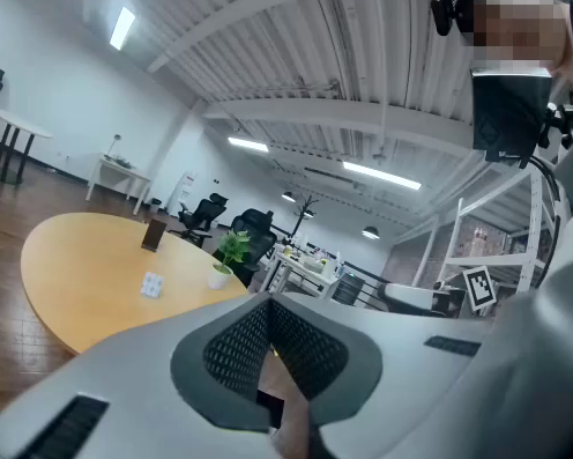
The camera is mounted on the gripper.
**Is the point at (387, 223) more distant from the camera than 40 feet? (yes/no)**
no

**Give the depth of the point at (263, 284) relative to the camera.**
I'd say 8.2 feet.

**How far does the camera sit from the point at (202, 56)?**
About 5.9 feet.

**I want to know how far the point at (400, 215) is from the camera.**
That's 15.4 feet.

